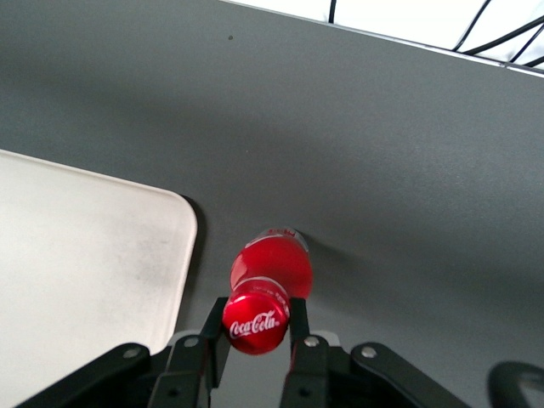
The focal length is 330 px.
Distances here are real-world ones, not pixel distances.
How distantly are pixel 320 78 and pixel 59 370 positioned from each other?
386 millimetres

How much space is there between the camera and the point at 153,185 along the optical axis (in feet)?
1.04

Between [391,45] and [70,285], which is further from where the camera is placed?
[70,285]

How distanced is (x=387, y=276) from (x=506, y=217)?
12.1cm

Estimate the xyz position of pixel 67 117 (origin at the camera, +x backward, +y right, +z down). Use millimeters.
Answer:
(-323, -207, -86)

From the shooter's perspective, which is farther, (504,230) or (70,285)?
(70,285)

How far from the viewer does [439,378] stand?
0.30 metres

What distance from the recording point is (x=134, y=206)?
0.32m

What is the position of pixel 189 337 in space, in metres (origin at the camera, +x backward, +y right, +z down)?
(-0.111, -0.029, 0.046)

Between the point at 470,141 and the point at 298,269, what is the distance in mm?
223

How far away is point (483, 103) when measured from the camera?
0.30 m

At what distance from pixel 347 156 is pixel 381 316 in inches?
6.04

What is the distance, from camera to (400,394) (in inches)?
3.31

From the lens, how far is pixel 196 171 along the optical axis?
31.6 centimetres

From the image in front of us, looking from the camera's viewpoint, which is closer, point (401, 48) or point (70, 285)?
point (401, 48)

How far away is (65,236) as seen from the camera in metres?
0.32

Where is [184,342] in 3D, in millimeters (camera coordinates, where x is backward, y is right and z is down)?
(-108, -30, 46)

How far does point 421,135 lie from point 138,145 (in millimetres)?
270

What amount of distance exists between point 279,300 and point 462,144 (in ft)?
0.85

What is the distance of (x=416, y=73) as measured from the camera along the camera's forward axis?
0.30 m

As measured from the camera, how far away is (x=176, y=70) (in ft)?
1.04
